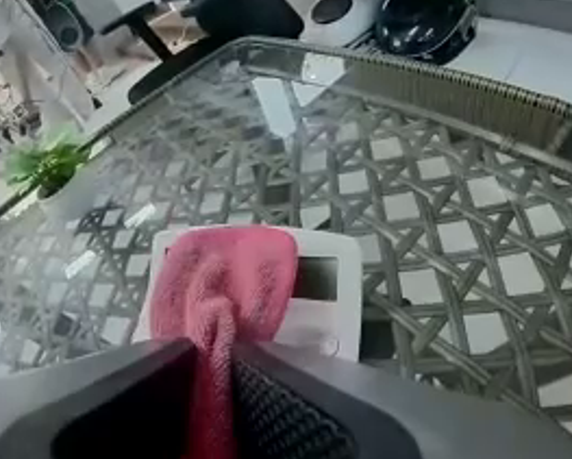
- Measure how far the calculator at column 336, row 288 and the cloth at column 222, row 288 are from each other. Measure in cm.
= 5.7
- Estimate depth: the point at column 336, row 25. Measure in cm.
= 114.6
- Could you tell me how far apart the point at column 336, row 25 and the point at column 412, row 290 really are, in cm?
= 126.8
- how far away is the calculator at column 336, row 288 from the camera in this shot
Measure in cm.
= 15.5
